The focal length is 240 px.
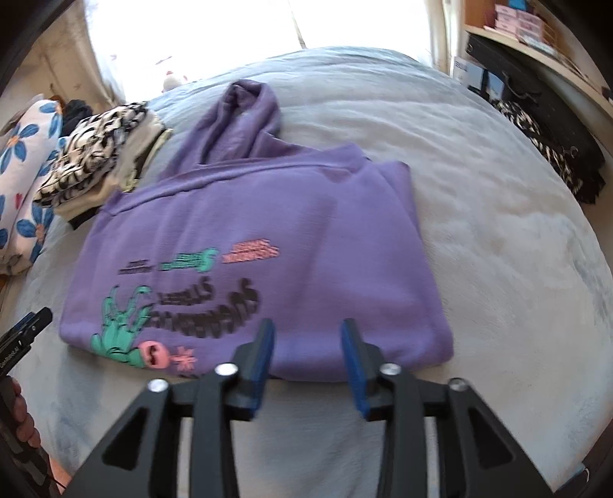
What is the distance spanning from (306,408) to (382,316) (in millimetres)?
91

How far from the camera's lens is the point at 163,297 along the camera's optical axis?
191 millimetres

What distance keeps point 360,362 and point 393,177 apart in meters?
0.226

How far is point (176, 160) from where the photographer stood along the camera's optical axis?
0.333m

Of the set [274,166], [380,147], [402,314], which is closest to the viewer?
[402,314]

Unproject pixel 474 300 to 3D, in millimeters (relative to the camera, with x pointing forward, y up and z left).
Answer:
(176, -33, -155)

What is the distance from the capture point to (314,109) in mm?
384

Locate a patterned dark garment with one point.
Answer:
(551, 142)

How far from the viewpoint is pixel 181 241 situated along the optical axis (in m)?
0.218

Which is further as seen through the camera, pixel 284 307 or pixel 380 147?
pixel 380 147

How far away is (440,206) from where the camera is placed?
237 millimetres

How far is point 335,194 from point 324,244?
0.069 m

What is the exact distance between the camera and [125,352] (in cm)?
17.0

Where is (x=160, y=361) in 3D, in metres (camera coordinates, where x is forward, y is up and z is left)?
(0.165, -0.086, 0.130)

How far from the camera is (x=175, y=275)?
19.9cm

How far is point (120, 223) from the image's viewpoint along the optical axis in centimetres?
26.9

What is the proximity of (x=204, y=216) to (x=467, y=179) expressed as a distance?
13.40 inches

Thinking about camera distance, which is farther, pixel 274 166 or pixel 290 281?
pixel 274 166
